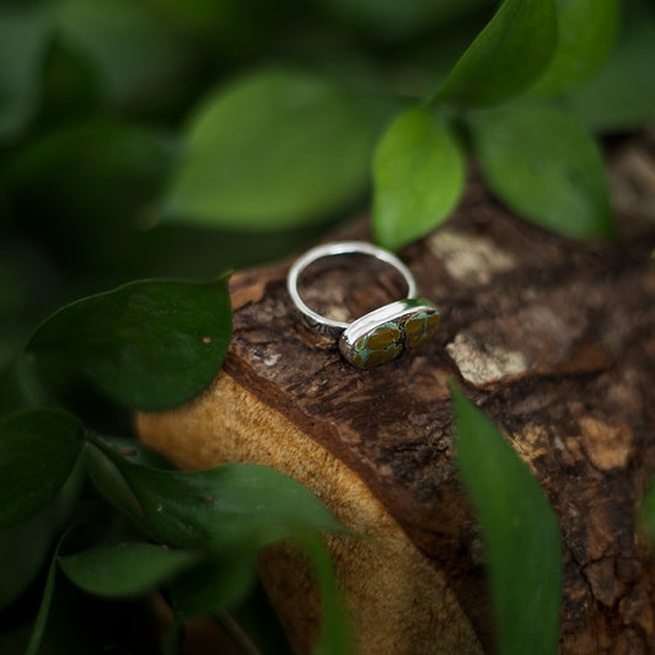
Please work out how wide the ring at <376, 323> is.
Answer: 1.8 cm
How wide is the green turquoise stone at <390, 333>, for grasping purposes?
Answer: 0.8 cm
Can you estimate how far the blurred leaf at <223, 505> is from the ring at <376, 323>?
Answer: 3.8 cm
